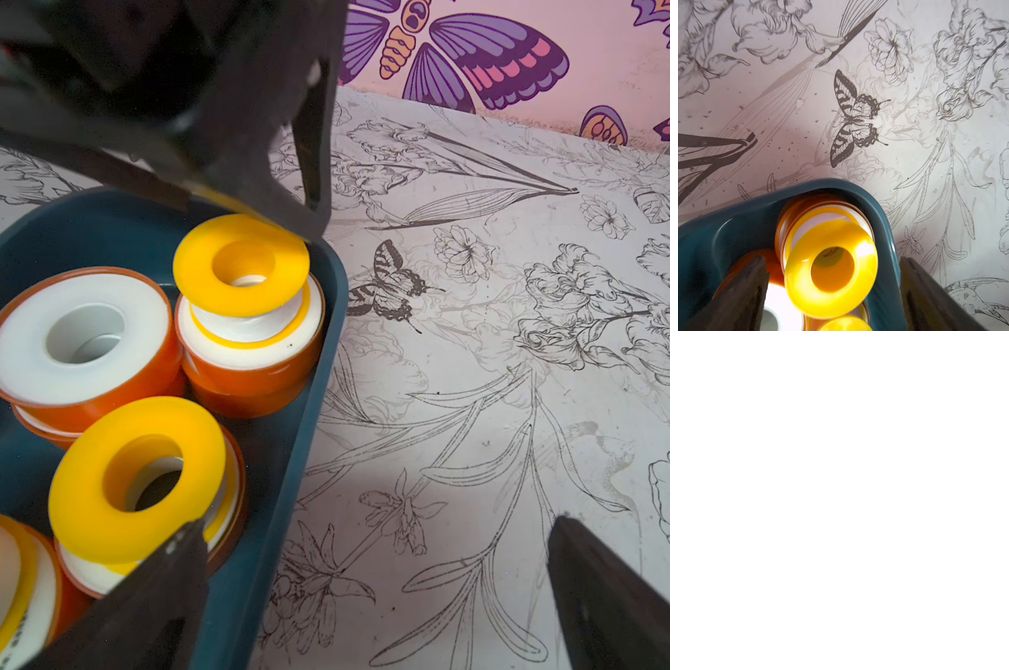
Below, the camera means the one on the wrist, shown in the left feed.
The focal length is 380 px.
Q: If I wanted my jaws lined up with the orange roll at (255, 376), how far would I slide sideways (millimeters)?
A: left by 60 mm
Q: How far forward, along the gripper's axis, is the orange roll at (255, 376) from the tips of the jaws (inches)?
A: 3.4 in
